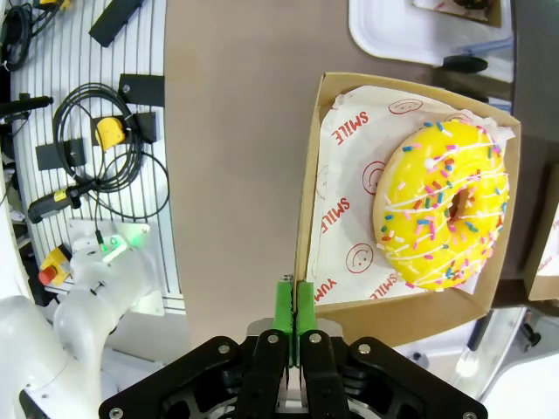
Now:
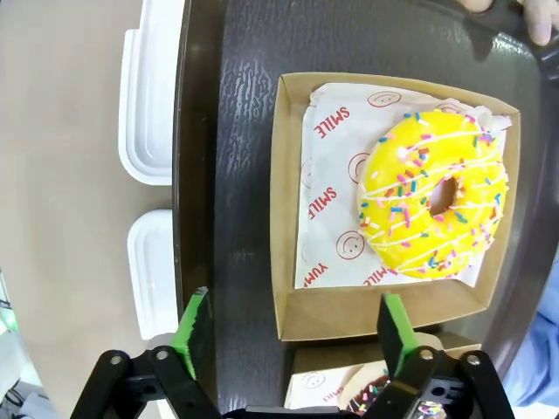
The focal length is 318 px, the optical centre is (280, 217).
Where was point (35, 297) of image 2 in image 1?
[208, 181]
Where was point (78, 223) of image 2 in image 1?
[285, 95]
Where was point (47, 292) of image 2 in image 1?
[227, 174]
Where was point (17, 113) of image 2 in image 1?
out of view
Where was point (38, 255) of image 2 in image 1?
[226, 131]
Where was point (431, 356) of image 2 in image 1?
on the gripper
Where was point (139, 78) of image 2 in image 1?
out of view
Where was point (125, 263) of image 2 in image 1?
hidden
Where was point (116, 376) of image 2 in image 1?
on the gripper
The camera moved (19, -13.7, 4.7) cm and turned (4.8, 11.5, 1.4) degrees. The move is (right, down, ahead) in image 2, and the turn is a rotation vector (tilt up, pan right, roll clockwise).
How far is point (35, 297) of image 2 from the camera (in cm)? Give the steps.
Match in image 1: (208, 181)
Lens distortion: too large to triangulate
Estimated depth ≈ 38.0 cm
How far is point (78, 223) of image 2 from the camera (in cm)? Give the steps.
Match in image 1: (285, 95)
Lens distortion: too large to triangulate
Estimated depth ≈ 36.4 cm
